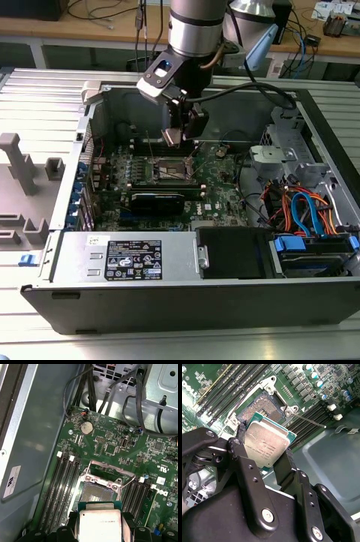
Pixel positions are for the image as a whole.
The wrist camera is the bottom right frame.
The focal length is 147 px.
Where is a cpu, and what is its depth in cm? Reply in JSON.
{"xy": [268, 443], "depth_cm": 13.9}
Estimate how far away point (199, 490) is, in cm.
31.7
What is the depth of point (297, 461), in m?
0.243
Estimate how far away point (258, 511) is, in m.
0.063
